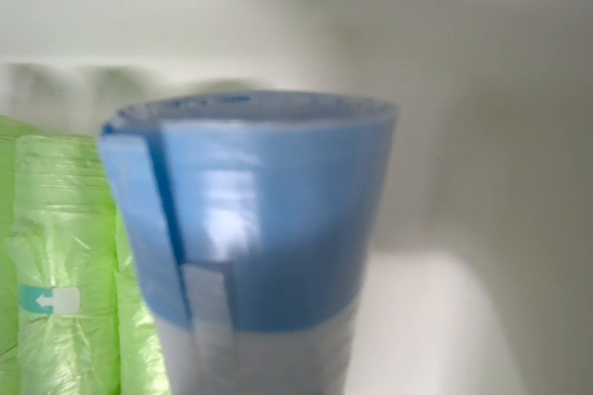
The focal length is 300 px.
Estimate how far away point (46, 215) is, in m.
0.115
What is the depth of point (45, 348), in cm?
11.8
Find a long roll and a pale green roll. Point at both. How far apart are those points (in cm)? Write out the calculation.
Long roll: at (64, 240), depth: about 11.6 cm
Pale green roll: at (146, 390), depth: about 11.0 cm
Difference in the image plane: about 6.2 cm
Depth difference = 11.6 - 11.0 = 0.6 cm
Total distance = sqrt(difference in the image plane^2 + depth difference^2) = sqrt(6.2^2 + 0.6^2) = 6.2 cm
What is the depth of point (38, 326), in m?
0.117
